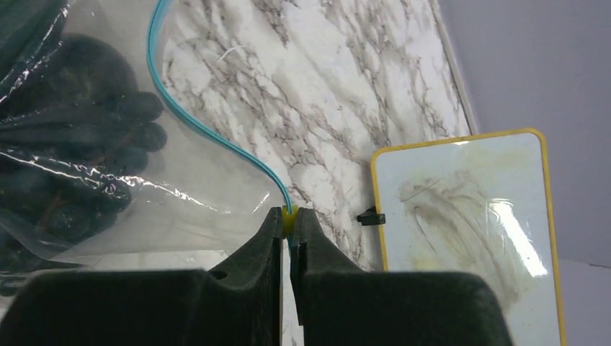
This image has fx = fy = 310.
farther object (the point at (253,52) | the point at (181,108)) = point at (253,52)
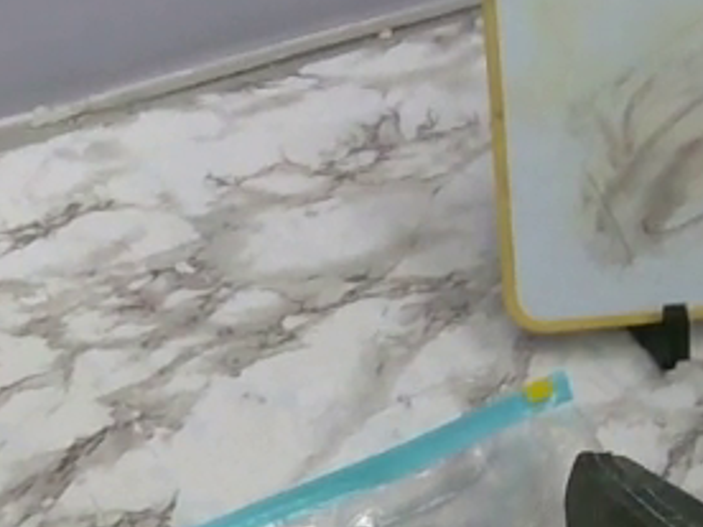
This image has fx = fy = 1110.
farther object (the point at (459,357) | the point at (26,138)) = point at (26,138)
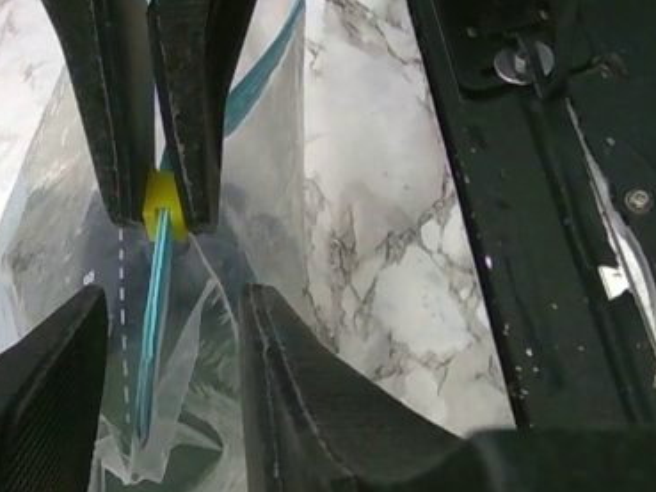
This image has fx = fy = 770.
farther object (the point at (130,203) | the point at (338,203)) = point at (338,203)
